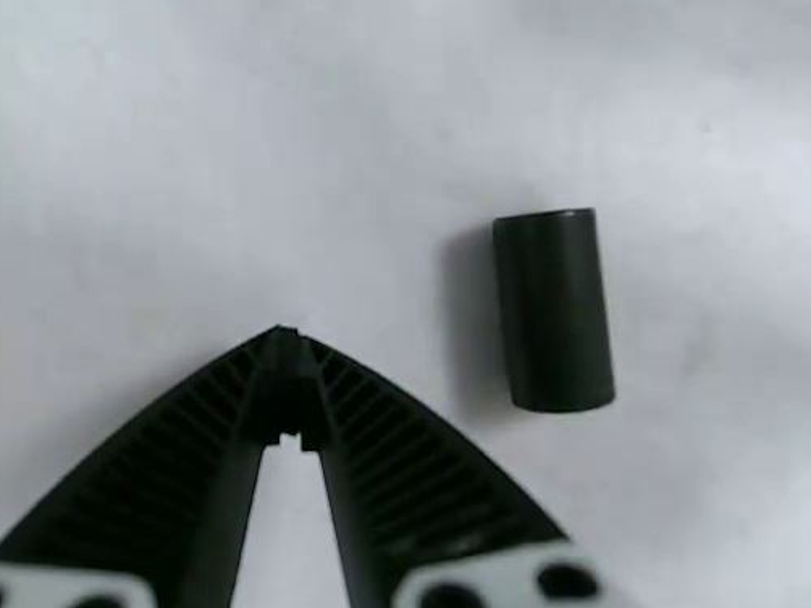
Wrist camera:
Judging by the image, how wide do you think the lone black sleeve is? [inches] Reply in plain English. Probably around 0.7 inches.
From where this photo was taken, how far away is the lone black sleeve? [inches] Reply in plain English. It's roughly 5.0 inches from the lens.
